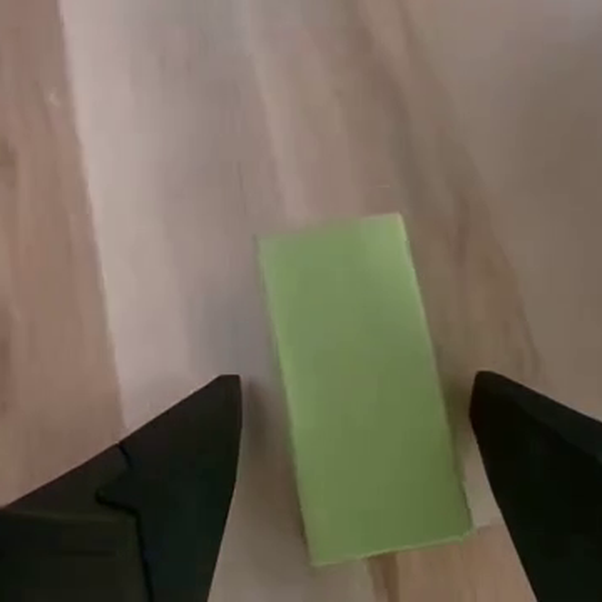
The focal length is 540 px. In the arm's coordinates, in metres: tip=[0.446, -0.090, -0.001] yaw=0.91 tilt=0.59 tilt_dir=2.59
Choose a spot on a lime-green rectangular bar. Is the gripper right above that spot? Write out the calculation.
Lime-green rectangular bar: pixel (357, 385)
Spot straight below the gripper: (365, 394)
Error right in the image ≈ -0.002 m
Error up in the image ≈ 0.001 m
Image right, in the arm's axes = (cos(yaw), sin(yaw)) = (cos(0.91), sin(0.91)) = (0.614, 0.790)
Image up, in the arm's axes = (-sin(yaw), cos(yaw)) = (-0.790, 0.614)
Move = error right × image right + error up × image up = -0.002 × (0.614, 0.790) + 0.001 × (-0.790, 0.614) = (-0.002, -0.001) m
New position = tip + move = (0.446, -0.090) + (-0.002, -0.001) = (0.444, -0.091) m
Distance to move = √((-0.002)² + (-0.001)²) = 0.002 m
Lined up (within 0.02 m)? 0.002 < 0.02, so yes
